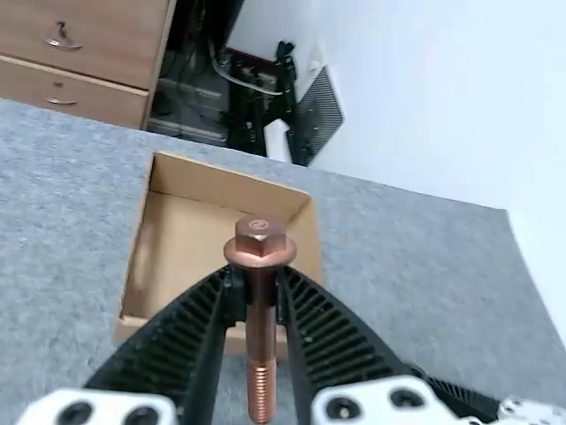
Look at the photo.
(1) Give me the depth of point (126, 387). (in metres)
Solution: 0.081 metres.
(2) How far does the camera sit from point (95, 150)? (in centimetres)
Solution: 49.6 centimetres.
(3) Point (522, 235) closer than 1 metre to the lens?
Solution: Yes.
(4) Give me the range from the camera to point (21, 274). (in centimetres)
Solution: 38.3 centimetres.
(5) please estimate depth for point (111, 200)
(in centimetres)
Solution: 46.1 centimetres.
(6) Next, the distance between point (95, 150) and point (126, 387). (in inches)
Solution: 18.4 inches.
